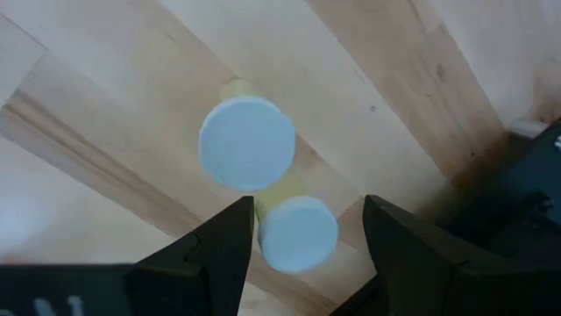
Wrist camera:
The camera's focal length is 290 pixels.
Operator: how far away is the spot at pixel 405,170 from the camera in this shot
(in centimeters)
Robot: 17.6
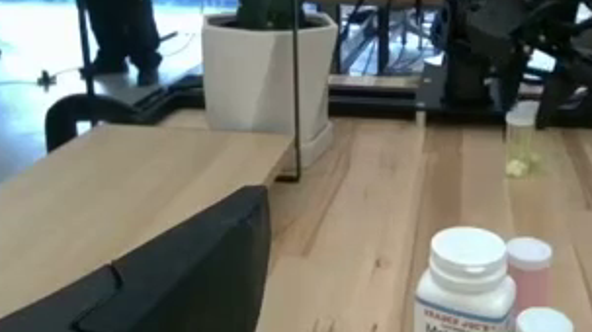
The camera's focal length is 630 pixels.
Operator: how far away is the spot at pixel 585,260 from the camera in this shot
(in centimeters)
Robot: 45.6
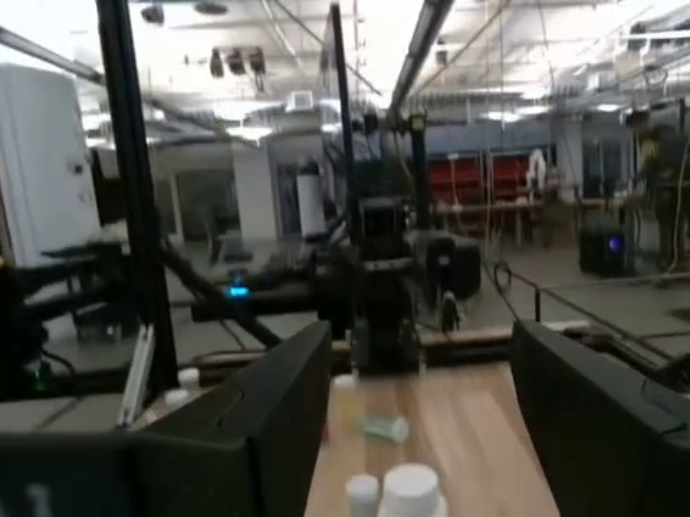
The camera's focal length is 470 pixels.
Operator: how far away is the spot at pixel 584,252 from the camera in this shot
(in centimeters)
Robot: 353.0
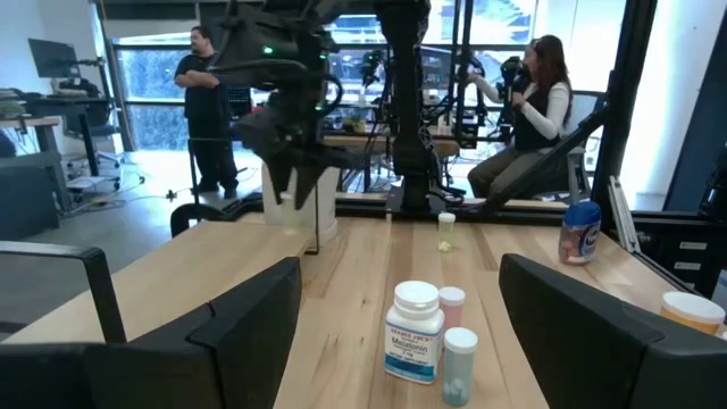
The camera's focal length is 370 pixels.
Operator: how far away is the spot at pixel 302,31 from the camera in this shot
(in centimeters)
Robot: 40.1
